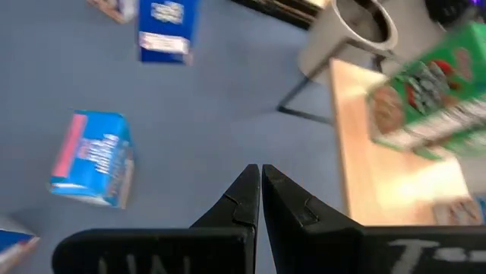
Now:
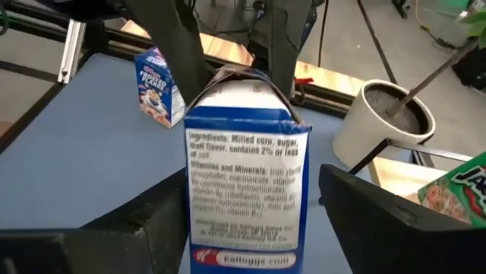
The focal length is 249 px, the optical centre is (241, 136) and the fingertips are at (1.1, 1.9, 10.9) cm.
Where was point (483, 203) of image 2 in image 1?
[420, 97]
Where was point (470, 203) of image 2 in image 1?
[408, 98]
